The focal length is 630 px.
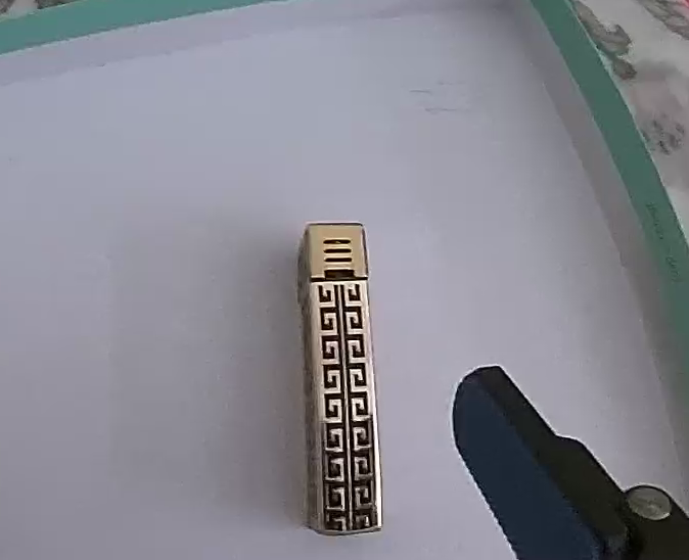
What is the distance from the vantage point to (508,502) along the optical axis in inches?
3.78

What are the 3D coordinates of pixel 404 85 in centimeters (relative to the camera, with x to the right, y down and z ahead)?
(2.2, -6.5, 20.7)

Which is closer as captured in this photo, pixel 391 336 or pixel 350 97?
pixel 391 336

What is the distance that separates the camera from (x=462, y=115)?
0.682ft

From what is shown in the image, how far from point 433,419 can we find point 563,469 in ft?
0.300

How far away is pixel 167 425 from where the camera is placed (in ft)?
0.533

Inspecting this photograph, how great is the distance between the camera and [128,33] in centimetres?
18.1

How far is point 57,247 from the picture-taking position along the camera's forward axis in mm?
170

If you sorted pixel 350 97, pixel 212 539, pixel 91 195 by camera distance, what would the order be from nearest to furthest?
1. pixel 212 539
2. pixel 91 195
3. pixel 350 97

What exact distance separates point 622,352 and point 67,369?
0.170m

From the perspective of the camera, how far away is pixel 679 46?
0.246m

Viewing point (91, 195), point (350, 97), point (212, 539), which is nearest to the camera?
point (212, 539)

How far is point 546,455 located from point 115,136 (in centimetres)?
15.6

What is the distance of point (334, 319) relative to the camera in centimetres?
15.8

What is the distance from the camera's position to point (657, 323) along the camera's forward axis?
19.4cm

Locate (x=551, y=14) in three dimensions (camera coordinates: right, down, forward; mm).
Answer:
(79, -90, 205)

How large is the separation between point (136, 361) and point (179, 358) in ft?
0.039

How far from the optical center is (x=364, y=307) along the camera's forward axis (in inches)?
6.30

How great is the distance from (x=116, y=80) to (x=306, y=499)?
0.143 meters

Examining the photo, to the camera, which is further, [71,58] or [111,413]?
[71,58]

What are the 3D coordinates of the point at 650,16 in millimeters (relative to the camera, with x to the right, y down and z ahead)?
(148, -111, 248)

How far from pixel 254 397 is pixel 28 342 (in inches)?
2.57
